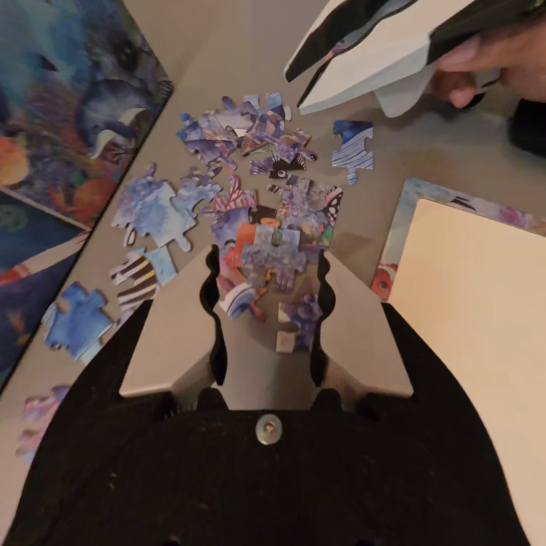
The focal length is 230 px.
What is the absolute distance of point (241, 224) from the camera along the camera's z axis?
183 mm

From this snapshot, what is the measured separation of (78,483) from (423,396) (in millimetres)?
80

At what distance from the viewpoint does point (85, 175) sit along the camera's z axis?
0.552 ft

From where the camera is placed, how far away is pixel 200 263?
11.5cm

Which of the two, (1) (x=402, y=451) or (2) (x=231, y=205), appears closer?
(1) (x=402, y=451)

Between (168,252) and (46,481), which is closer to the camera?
(46,481)

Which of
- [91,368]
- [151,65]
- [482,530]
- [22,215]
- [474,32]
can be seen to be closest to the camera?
[482,530]

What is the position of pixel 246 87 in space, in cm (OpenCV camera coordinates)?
(-2.5, -17.2, 21.2)

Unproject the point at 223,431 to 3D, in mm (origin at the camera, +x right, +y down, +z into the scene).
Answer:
(-11, 34, 50)

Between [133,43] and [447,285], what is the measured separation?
0.297 metres

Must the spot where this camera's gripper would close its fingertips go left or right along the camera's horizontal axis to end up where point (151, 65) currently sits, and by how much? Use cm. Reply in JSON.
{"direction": "left", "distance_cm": 10.0}

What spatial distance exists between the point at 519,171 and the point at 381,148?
11.2cm

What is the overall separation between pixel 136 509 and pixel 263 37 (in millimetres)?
328

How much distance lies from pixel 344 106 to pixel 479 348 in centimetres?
22.1

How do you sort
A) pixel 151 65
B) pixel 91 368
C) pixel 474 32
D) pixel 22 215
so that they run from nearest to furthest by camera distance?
1. pixel 91 368
2. pixel 474 32
3. pixel 22 215
4. pixel 151 65

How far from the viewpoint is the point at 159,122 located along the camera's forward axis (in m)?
0.205

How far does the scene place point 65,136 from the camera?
15.3 centimetres

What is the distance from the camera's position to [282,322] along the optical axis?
166 millimetres

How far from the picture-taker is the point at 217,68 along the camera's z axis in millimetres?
217

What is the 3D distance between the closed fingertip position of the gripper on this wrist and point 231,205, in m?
0.063

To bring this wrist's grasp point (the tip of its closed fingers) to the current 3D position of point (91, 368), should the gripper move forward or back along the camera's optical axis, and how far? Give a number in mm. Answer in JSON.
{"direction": "back", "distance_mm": 86}

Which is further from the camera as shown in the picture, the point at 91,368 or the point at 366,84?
the point at 366,84

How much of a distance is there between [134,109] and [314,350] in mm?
232

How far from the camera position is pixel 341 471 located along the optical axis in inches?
1.74

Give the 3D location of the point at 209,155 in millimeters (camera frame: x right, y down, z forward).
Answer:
(-55, -101, 197)

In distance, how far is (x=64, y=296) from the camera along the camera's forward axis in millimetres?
172

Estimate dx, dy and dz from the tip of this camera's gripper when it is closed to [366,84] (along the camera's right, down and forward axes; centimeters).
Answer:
(4.9, -8.5, -3.3)
